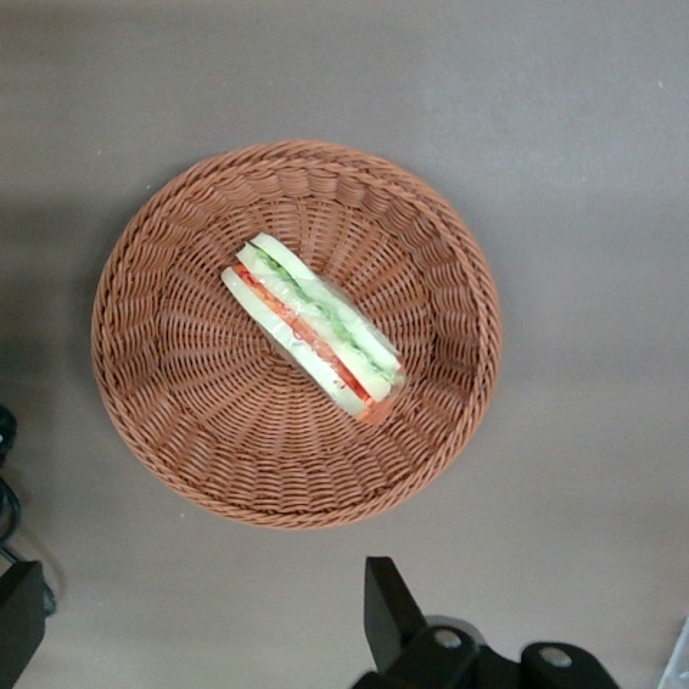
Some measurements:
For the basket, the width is 289 mm.
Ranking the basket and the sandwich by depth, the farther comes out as the basket.
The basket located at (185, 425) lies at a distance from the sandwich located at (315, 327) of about 166 mm.
